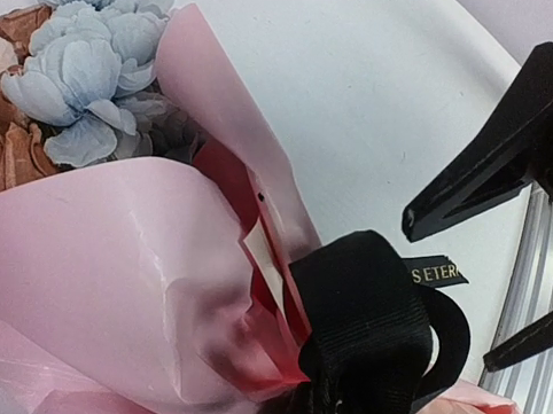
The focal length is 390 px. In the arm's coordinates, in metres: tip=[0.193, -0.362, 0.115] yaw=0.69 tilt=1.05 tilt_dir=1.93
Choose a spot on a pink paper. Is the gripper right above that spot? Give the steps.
Pink paper: at (96, 260)
Going straight down, the gripper lands at: (328, 393)
Error right in the picture: about -0.062 m
Error up in the picture: about 0.025 m
Picture right, in the arm's axes = (cos(yaw), sin(yaw)) = (cos(0.69), sin(0.69)) = (0.771, 0.637)
Picture up, in the arm's axes = (-sin(yaw), cos(yaw)) = (-0.637, 0.771)
Move = error right * picture right + error up * picture up = -0.062 * (0.771, 0.637) + 0.025 * (-0.637, 0.771) = (-0.064, -0.020) m
Target = tip + move = (0.193, -0.362) + (-0.064, -0.020) = (0.129, -0.382) m
Distance to move = sqrt((-0.064)^2 + (-0.020)^2) = 0.067 m
Lined up (within 0.02 m)? 0.067 >= 0.02, so no
